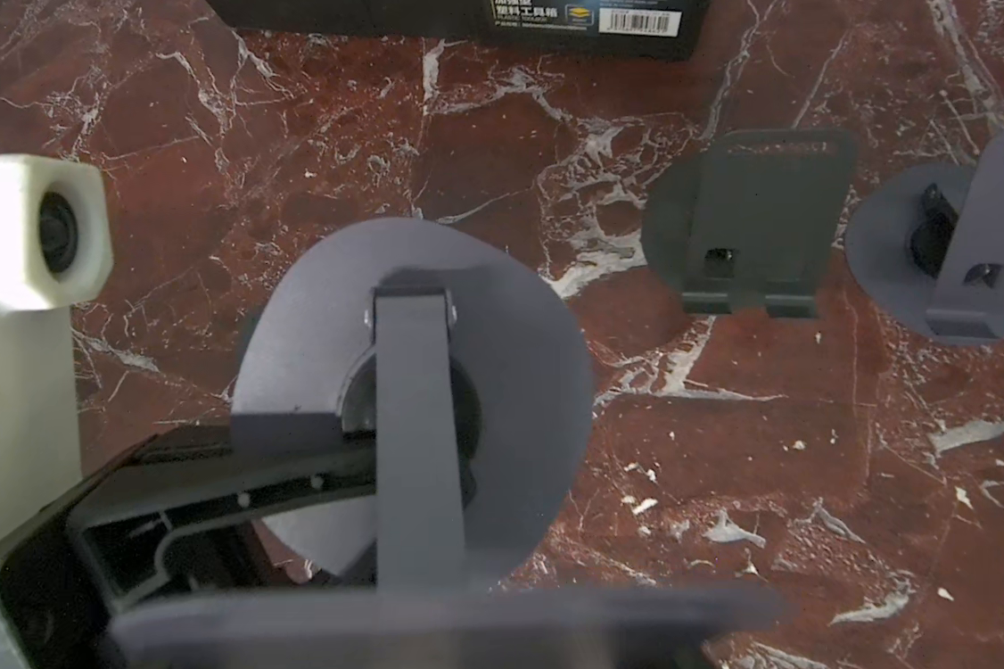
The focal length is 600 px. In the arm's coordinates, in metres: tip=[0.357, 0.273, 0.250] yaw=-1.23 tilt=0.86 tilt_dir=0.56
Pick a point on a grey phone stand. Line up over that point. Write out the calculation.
Grey phone stand: at (411, 442)
Spot straight below the gripper: (471, 586)
Error right in the image: about -0.004 m
Error up in the image: about 0.026 m
Image right, in the arm's axes = (cos(yaw), sin(yaw)) = (cos(-1.23), sin(-1.23)) = (0.334, -0.942)
Image up, in the arm's axes = (-sin(yaw), cos(yaw)) = (0.942, 0.334)
Move = error right * image right + error up * image up = -0.004 * (0.334, -0.942) + 0.026 * (0.942, 0.334) = (0.023, 0.012) m
Target = tip + move = (0.357, 0.273) + (0.023, 0.012) = (0.380, 0.285) m
Length of the move = sqrt(0.023^2 + 0.012^2) = 0.026 m
Lined up already (within 0.02 m)? 0.026 >= 0.02, so no
